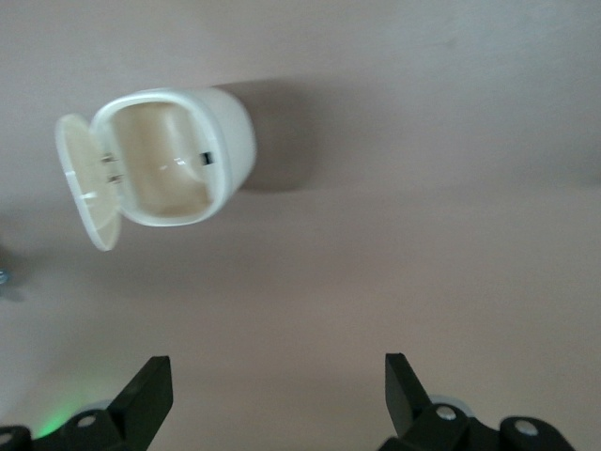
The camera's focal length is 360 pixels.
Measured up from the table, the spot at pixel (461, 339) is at 0.0 inches.
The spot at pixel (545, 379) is 0.0 inches above the table.
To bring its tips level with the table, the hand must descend 13.1 inches.
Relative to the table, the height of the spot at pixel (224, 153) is 4.9 inches.
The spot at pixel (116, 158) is 5.2 inches above the table.
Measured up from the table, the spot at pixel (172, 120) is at 2.3 inches.
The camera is 17.7 inches above the table.
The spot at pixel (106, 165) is 5.6 inches above the table.
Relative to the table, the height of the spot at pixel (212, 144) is 5.2 inches.
